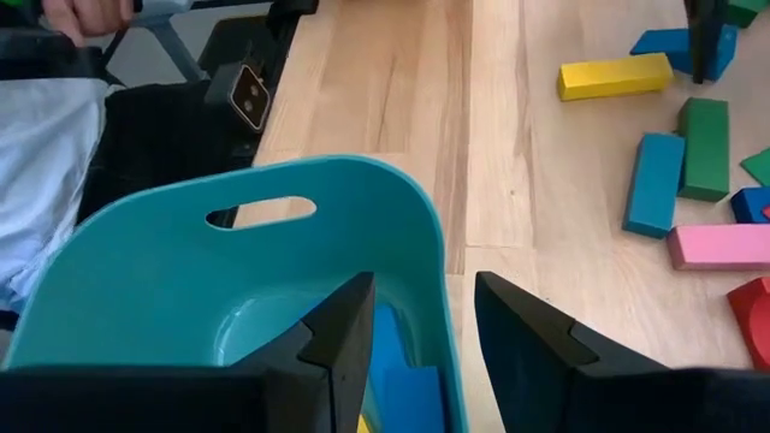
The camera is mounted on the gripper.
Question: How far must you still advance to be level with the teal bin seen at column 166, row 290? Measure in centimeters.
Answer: Measured along the approach axis, the fingertips are short of the teal bin seen at column 166, row 290 by 10.1 cm.

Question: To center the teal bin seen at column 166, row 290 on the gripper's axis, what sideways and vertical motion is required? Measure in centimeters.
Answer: The in-plane displacement from the gripper axis to the teal bin seen at column 166, row 290 amounts to 14.0 cm left and 6.3 cm down.

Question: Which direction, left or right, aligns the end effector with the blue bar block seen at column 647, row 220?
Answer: To bring the tool in line with the blue bar block seen at column 647, row 220, nudge it right.

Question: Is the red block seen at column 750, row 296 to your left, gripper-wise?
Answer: No.

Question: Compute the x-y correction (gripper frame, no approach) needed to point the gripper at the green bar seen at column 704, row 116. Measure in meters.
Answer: Aligning the claw with the green bar seen at column 704, row 116 in the tool frame takes 0.206 m right and 0.028 m up.

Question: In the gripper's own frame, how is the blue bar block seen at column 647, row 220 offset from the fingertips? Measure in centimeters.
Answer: In the gripper frame, the offset from the fingertips to the blue bar block seen at column 647, row 220 is 15.2 cm right, 3.1 cm down and 13.0 cm forward.

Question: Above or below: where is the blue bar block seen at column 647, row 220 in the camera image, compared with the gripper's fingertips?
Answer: In the camera image, the blue bar block seen at column 647, row 220 is above the gripper's fingertips.

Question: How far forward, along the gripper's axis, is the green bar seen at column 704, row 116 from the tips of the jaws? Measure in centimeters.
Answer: The forward distance from the fingertips along the tool axis to the green bar seen at column 704, row 116 is 17.7 cm.

